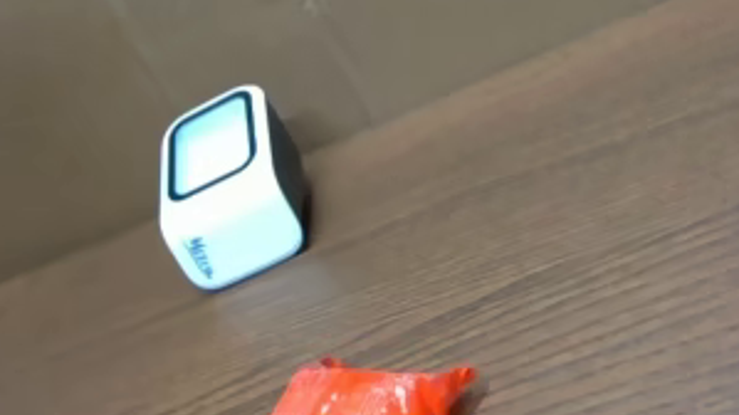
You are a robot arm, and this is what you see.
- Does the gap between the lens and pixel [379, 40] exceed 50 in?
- No.
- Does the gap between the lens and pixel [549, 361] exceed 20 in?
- No.
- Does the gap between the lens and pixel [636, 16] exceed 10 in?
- Yes.
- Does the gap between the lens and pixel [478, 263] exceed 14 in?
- Yes.
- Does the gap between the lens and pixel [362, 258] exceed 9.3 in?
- Yes.
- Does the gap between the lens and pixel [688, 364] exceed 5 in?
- Yes.
